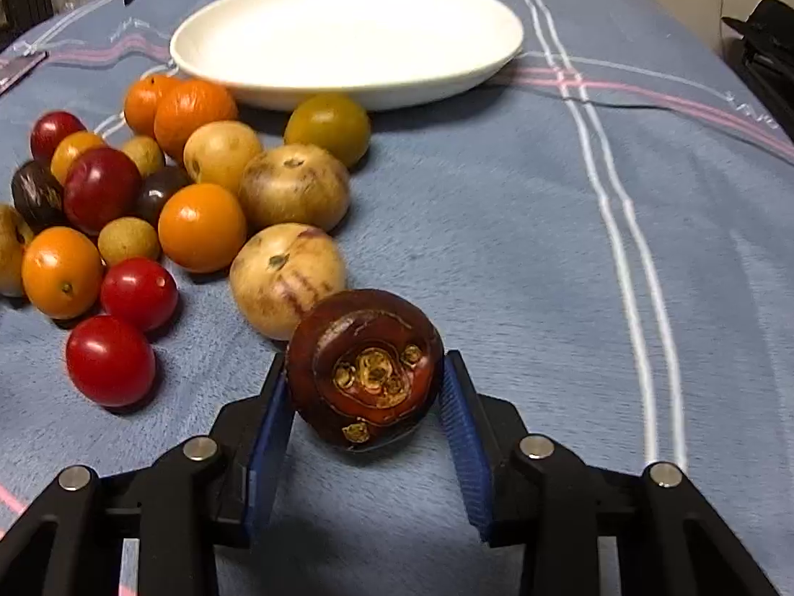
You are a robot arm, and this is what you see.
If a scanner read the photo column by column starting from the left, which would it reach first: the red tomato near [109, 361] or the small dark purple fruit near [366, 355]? the red tomato
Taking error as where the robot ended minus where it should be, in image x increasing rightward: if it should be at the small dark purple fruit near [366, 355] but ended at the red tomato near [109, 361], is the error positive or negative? negative
